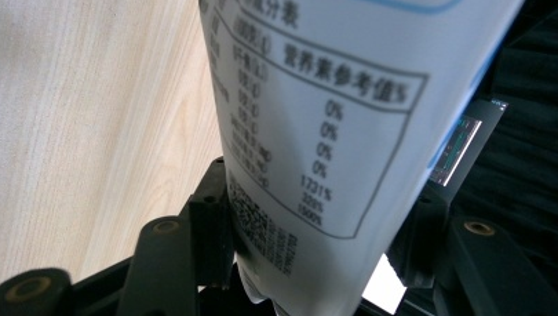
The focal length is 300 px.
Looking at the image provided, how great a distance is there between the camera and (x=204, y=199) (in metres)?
0.079

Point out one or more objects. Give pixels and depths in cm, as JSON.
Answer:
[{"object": "pouch", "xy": [329, 130], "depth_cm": 4.9}]

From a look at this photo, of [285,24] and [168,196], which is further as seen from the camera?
[168,196]

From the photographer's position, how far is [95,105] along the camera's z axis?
171 millimetres

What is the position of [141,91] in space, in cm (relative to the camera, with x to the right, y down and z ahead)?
(-9.1, -4.4, 19.6)

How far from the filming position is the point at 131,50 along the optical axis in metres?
0.177

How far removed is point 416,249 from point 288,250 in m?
0.036

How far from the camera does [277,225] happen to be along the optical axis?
0.066m

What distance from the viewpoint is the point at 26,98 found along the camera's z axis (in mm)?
139

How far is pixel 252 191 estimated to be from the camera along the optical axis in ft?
0.219

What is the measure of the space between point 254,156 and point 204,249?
32mm

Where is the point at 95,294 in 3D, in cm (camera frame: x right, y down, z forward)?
(-3.9, 2.9, 6.4)

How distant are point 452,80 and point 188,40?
20.8 centimetres

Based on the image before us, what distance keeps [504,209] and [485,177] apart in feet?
0.802

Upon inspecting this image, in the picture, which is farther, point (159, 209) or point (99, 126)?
point (159, 209)

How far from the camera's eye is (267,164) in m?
0.059

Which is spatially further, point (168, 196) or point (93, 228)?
point (168, 196)

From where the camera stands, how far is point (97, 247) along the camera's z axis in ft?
0.720
